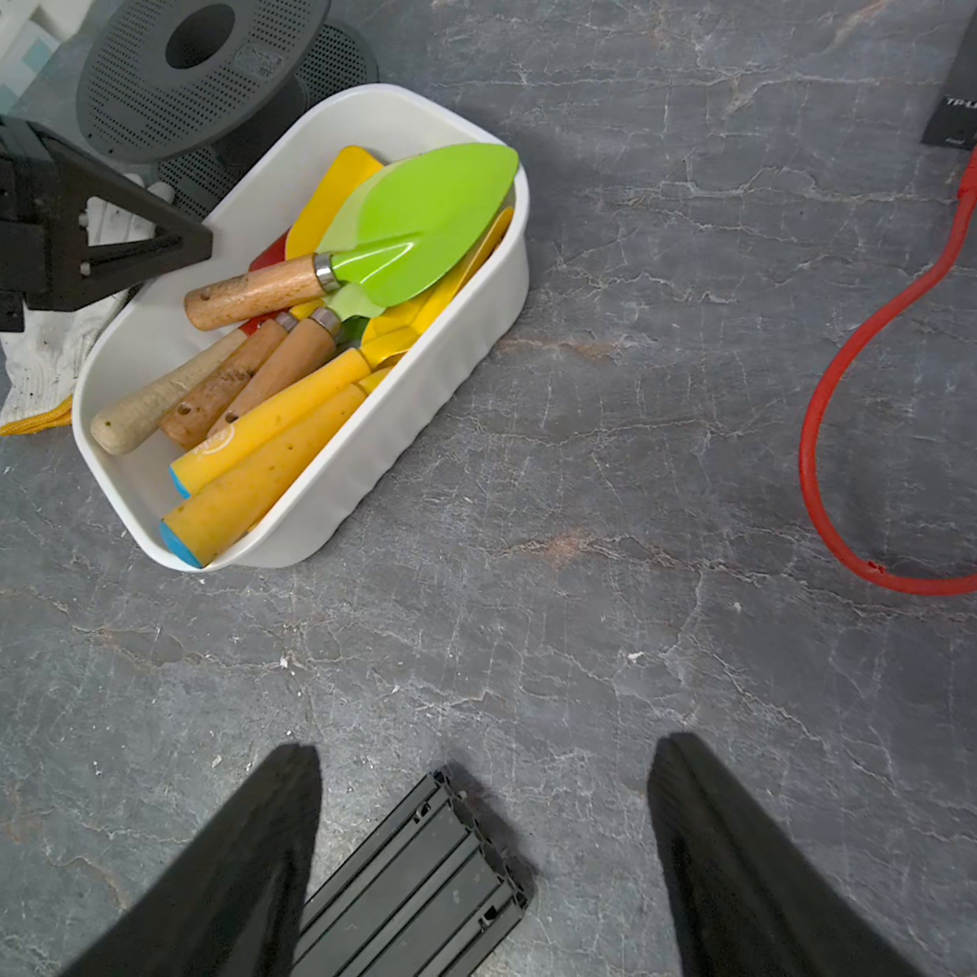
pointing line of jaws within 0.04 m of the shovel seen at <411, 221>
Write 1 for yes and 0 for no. 0
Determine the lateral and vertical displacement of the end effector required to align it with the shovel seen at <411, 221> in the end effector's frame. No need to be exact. Left: 0.04 m, then up: 0.07 m.
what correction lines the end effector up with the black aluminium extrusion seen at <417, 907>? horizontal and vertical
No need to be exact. Left: 0.03 m, then down: 0.15 m.
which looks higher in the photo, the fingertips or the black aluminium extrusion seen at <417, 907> The fingertips.
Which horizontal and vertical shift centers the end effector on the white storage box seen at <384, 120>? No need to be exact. Left: 0.06 m, then up: 0.12 m.
